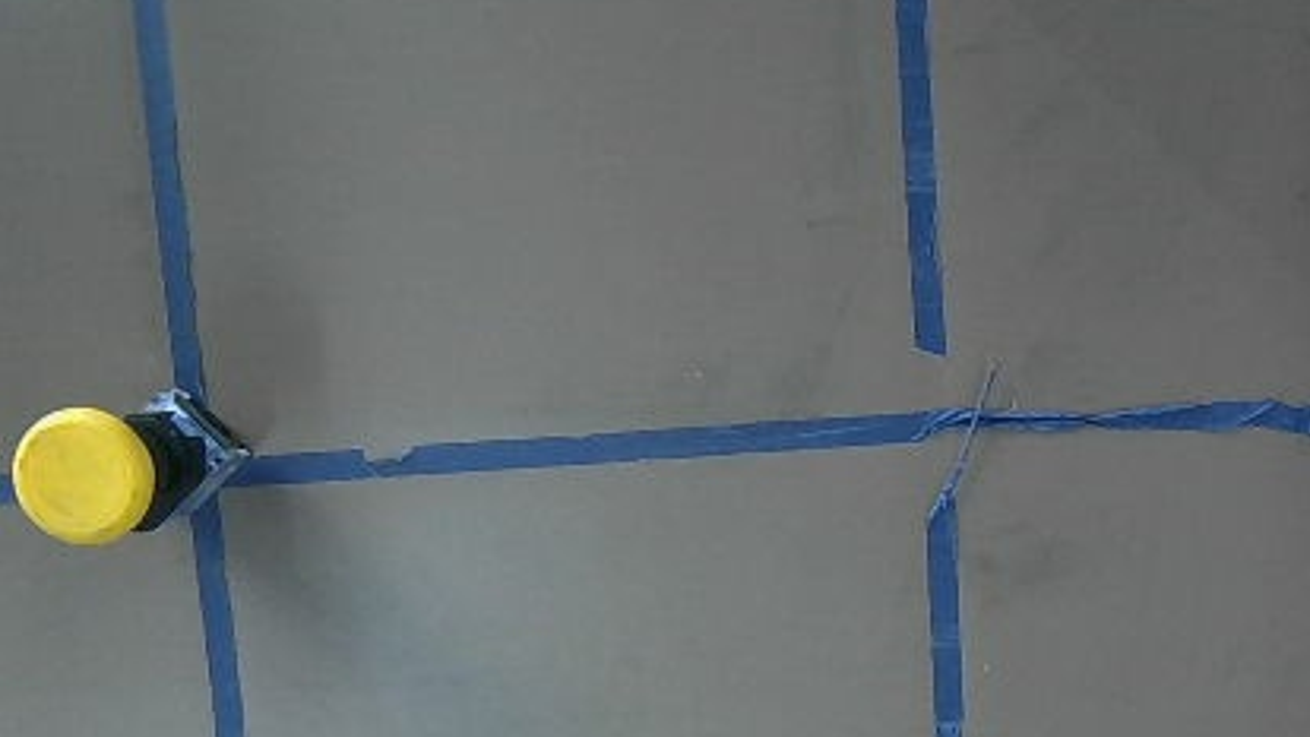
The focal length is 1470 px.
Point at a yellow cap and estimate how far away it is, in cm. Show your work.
Pixel: (80, 463)
Endpoints: (14, 477), (153, 477)
Apparent size = 153 - 14 = 139 px
Physical size: about 3.8 cm
Depth = focal length * physical size / apparent size = 1470 * 3.8 / 139 = 40.2 cm
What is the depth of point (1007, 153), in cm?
46.8
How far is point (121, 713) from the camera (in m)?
0.491
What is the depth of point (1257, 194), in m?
0.471
